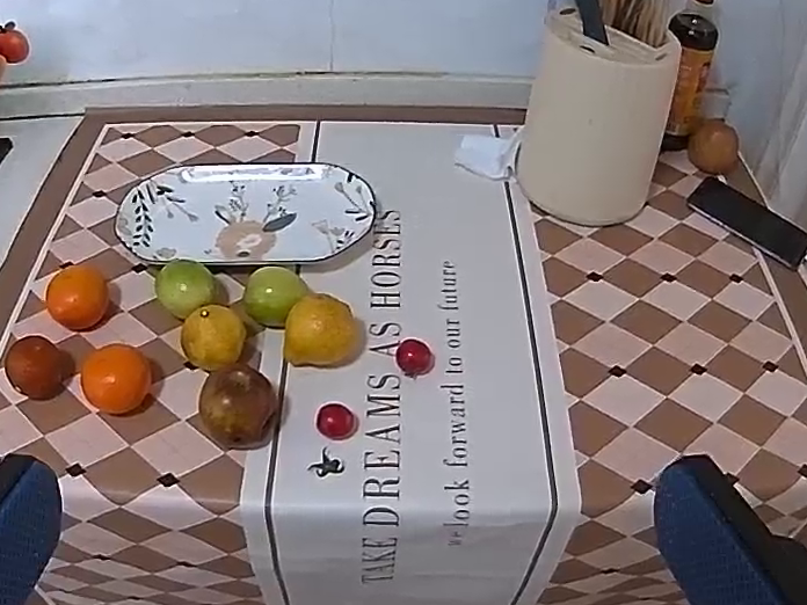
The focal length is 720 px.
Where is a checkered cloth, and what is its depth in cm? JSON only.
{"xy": [681, 355], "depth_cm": 62.5}
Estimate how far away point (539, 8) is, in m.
0.83
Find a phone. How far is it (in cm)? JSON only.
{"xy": [712, 197], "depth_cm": 77.7}
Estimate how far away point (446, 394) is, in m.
0.60
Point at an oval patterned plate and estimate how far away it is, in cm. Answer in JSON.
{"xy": [210, 213], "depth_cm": 76.6}
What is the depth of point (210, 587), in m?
0.62
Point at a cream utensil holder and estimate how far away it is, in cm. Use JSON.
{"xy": [596, 103], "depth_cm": 65.7}
